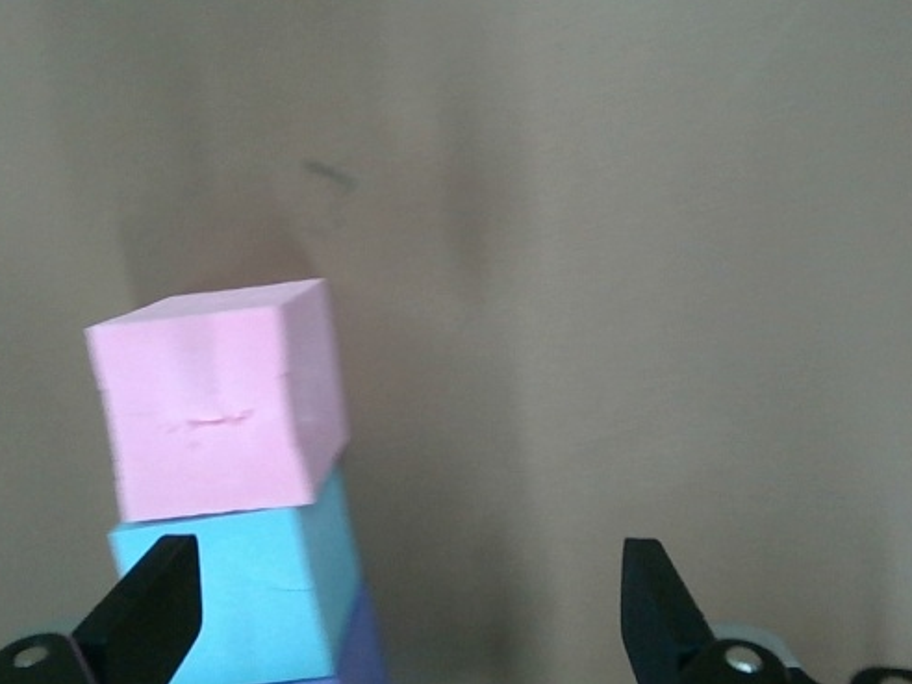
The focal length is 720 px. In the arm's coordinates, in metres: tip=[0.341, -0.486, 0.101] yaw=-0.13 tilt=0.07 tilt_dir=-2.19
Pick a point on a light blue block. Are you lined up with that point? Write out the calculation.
Light blue block: pixel (278, 570)
Spot straight below the gripper: (439, 426)
Gap right in the image: about -0.048 m
Gap up in the image: about -0.027 m
Image right, in the arm's axes = (cos(yaw), sin(yaw)) = (cos(-0.13), sin(-0.13)) = (0.992, -0.130)
Image up, in the arm's axes = (-sin(yaw), cos(yaw)) = (0.130, 0.992)
Move = gap right * image right + gap up * image up = -0.048 * (0.992, -0.130) + (-0.027) * (0.130, 0.992) = (-0.051, -0.021) m
Goal = tip + move = (0.341, -0.486) + (-0.051, -0.021) = (0.290, -0.507) m
Length of the move = sqrt((-0.051)^2 + (-0.021)^2) = 0.055 m
Lined up (within 0.02 m)? 0.055 >= 0.02, so no
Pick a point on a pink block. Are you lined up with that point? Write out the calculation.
Pink block: pixel (221, 392)
Spot straight below the gripper: (439, 426)
Gap right in the image: about -0.061 m
Gap up in the image: about 0.031 m
Image right, in the arm's axes = (cos(yaw), sin(yaw)) = (cos(-0.13), sin(-0.13)) = (0.992, -0.130)
Image up, in the arm's axes = (-sin(yaw), cos(yaw)) = (0.130, 0.992)
Move = gap right * image right + gap up * image up = -0.061 * (0.992, -0.130) + 0.031 * (0.130, 0.992) = (-0.056, 0.039) m
Goal = tip + move = (0.341, -0.486) + (-0.056, 0.039) = (0.285, -0.447) m
Length of the move = sqrt((-0.056)^2 + 0.039^2) = 0.068 m
Lined up (within 0.02 m)? 0.068 >= 0.02, so no
